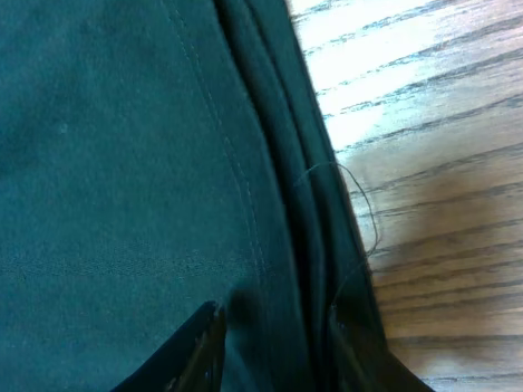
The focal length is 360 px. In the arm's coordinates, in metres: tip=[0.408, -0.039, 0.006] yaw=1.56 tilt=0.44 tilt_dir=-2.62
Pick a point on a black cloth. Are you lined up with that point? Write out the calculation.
Black cloth: at (64, 157)
Where the gripper would land: (282, 303)
Gap right in the image ≈ -0.076 m
Gap up in the image ≈ 0.043 m
Image right, in the arm's axes = (cos(yaw), sin(yaw)) = (cos(1.56), sin(1.56)) = (0.011, 1.000)
Image up, in the arm's axes = (-sin(yaw), cos(yaw)) = (-1.000, 0.011)
Move = gap right · image right + gap up · image up = -0.076 · (0.011, 1.000) + 0.043 · (-1.000, 0.011) = (-0.044, -0.076) m
Goal = tip + move = (0.408, -0.039) + (-0.044, -0.076) = (0.364, -0.115) m
Distance to move = √((-0.044)² + (-0.076)²) = 0.088 m
Lined up (within 0.02 m)? 0.088 ≥ 0.02, so no
